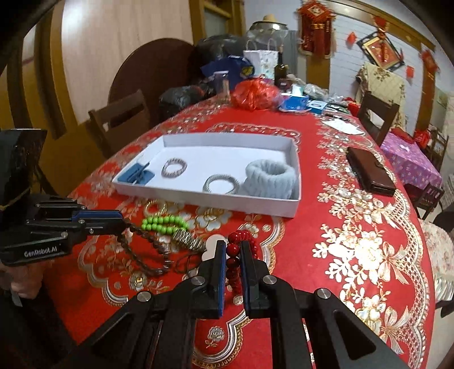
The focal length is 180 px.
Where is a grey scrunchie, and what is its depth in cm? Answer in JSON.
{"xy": [271, 180], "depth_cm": 22.5}
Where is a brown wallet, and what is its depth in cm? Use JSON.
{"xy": [374, 180], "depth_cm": 25.7}
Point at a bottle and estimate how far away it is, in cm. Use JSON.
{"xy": [281, 68], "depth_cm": 73.4}
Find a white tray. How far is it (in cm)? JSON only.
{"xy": [208, 154], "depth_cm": 38.5}
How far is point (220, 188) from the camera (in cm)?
29.0
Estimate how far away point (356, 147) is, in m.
0.40
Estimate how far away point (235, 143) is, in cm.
39.7
